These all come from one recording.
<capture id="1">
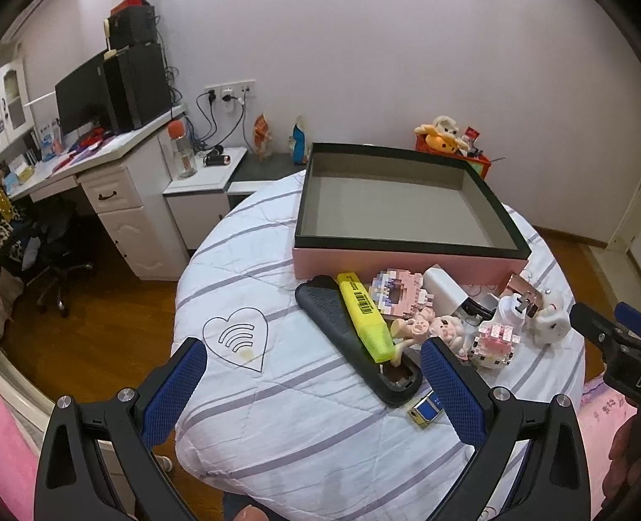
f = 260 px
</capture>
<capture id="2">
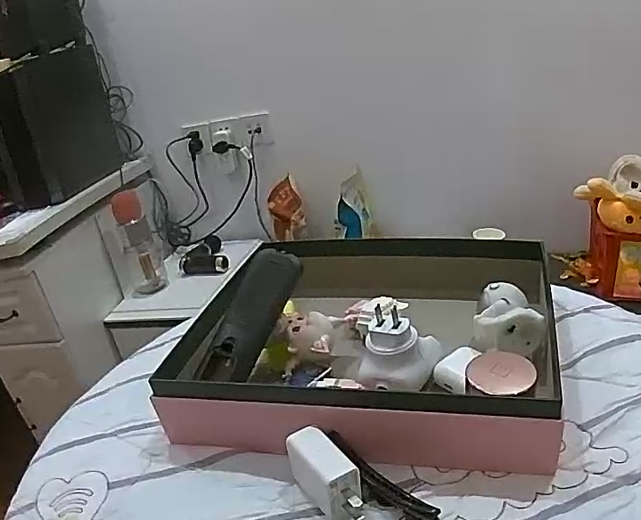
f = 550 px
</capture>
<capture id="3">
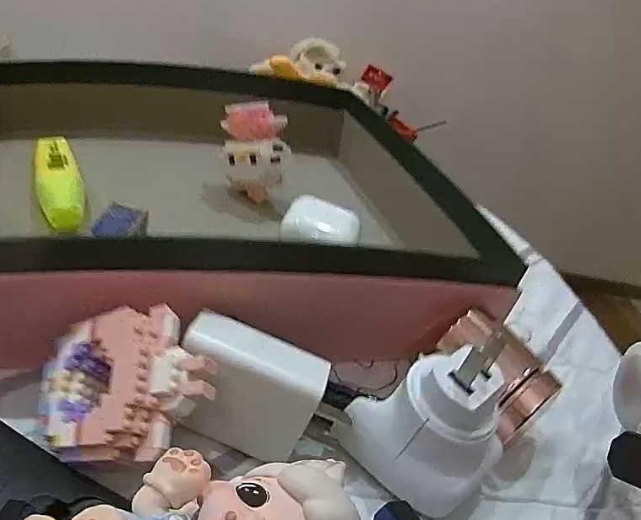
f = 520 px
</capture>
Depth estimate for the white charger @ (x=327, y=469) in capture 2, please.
around 29.5 cm
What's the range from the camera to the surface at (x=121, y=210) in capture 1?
around 78.6 cm
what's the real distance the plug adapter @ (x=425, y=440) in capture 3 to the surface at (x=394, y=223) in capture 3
around 19.4 cm
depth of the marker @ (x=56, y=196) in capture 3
around 23.5 cm
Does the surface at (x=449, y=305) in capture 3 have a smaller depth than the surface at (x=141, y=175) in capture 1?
yes
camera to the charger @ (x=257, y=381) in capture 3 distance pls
around 16.0 cm
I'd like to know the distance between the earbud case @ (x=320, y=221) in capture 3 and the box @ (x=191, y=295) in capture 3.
around 11.4 cm
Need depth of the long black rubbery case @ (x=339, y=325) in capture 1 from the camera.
around 22.5 cm
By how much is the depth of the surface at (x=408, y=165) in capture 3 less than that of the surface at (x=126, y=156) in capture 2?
116.7 cm
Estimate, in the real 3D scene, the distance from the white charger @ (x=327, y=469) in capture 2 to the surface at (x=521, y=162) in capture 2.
around 110.2 cm
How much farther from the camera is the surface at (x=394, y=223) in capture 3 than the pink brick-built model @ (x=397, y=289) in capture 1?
10.2 cm
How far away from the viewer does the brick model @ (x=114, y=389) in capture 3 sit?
around 14.0 cm
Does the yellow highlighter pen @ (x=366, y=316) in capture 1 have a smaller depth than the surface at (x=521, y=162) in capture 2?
yes
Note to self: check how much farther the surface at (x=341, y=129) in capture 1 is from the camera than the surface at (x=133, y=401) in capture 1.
around 105.2 cm
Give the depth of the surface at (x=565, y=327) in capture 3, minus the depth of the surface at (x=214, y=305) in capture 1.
7.6 cm
